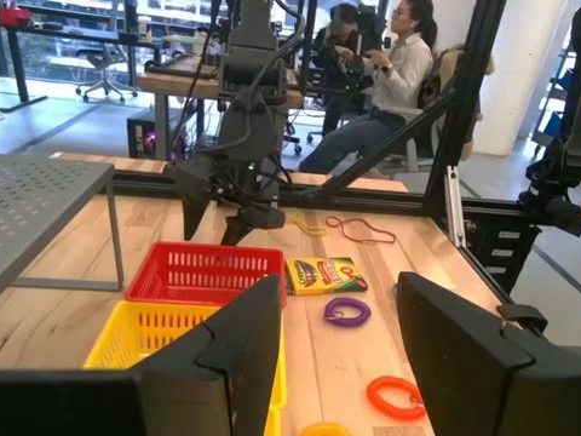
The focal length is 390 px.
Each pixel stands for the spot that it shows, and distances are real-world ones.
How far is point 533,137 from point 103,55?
173.04 inches

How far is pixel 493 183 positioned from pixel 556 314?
1612 mm

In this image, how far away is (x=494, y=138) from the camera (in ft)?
12.239

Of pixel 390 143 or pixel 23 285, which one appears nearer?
pixel 23 285

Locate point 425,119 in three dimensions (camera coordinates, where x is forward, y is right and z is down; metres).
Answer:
(0.665, 0.233, -0.170)

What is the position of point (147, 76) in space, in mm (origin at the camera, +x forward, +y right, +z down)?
(1896, -679, -671)

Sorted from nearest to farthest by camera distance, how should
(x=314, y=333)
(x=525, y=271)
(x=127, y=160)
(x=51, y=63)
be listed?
(x=314, y=333) < (x=127, y=160) < (x=525, y=271) < (x=51, y=63)

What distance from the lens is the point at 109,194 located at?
41.9 cm

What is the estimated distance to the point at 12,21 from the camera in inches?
140.85

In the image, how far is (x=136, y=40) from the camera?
11.500 ft

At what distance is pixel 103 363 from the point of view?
32.0 cm

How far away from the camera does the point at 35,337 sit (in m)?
0.395

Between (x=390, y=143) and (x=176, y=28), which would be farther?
(x=176, y=28)

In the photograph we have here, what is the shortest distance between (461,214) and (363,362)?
0.387 meters

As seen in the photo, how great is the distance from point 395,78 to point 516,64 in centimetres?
217.6

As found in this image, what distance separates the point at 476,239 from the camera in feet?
2.535

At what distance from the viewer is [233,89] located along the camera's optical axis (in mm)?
470

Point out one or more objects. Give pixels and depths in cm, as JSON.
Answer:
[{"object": "table", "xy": [324, 265], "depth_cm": 54.1}]
